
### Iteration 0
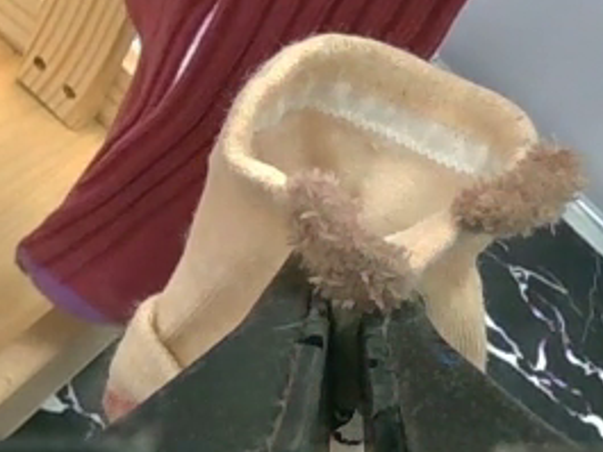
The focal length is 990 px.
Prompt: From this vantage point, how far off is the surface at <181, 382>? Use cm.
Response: 9.6

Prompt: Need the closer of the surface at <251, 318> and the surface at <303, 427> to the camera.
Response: surface at <303, 427>

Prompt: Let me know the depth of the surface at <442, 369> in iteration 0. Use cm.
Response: 9.7


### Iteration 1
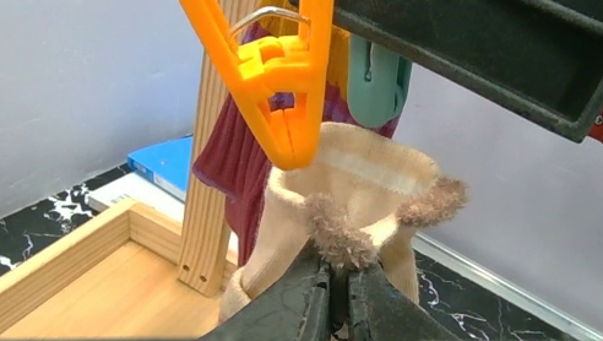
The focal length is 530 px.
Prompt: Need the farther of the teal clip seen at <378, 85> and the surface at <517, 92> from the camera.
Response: teal clip seen at <378, 85>

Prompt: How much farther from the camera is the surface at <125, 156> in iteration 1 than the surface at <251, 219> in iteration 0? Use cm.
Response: 60.7

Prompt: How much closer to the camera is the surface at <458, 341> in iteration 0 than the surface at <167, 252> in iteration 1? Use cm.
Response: 45.3

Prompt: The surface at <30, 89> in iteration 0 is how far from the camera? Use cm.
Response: 53.4

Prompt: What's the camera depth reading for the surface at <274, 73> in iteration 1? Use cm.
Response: 10.5

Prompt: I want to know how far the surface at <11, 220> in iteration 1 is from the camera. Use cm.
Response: 62.1

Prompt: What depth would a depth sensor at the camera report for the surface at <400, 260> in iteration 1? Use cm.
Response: 13.4

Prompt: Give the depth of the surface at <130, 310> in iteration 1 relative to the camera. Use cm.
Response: 53.5

